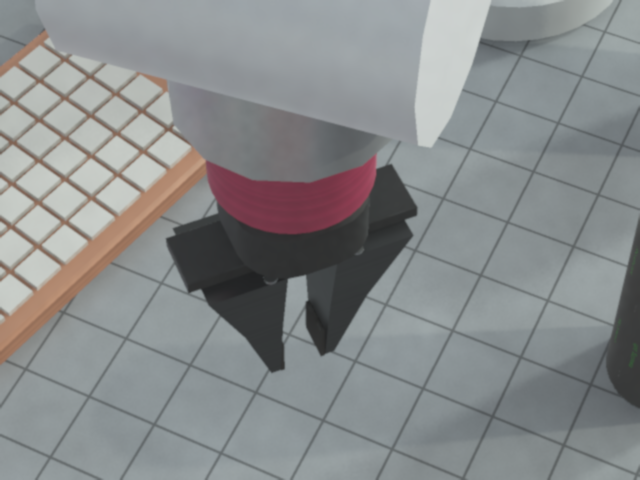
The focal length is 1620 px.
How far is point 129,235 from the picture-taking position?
0.812 m

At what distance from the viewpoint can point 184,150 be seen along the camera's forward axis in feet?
2.729

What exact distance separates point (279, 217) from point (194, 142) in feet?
0.145

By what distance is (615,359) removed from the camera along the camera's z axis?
2.449 feet

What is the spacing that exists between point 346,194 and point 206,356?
25.0cm

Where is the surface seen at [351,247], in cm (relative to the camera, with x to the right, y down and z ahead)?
(1.1, 0.3, 58.1)

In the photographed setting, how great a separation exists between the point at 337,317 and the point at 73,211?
22.1 cm

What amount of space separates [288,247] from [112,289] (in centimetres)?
25.8

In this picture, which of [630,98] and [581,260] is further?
[630,98]

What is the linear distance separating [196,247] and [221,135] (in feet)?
0.302

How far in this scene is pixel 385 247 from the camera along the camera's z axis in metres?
0.603

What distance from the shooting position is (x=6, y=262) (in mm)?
795

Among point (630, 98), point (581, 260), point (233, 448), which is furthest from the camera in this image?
point (630, 98)

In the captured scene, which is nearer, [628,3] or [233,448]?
[233,448]

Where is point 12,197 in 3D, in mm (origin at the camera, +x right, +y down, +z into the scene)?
(-155, -21, 818)

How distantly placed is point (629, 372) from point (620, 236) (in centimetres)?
10.0

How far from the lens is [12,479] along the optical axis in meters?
0.746

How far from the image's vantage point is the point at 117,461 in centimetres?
75.0

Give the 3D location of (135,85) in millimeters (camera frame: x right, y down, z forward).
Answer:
(-98, -82, 858)

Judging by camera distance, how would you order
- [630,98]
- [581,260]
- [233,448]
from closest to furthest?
1. [233,448]
2. [581,260]
3. [630,98]

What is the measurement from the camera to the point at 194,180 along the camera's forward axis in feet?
2.740

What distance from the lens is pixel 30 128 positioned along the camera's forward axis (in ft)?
2.778

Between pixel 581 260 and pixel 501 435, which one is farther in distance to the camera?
pixel 581 260
